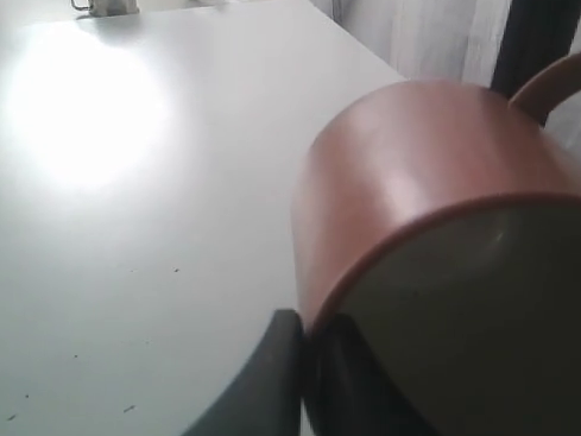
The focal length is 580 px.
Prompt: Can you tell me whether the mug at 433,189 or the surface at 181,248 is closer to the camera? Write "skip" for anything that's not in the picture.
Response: the mug at 433,189

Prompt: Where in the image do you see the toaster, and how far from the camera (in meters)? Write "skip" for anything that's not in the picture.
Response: skip

